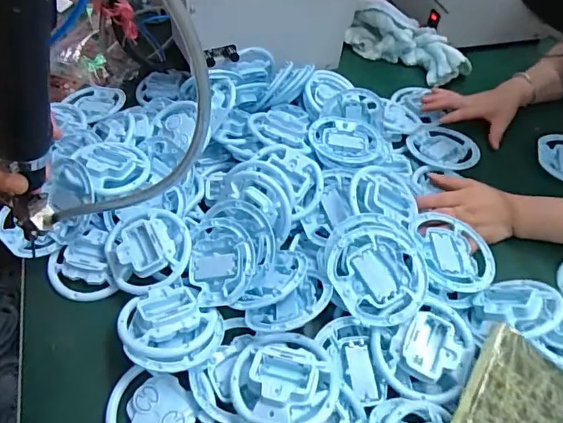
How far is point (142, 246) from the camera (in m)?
0.547
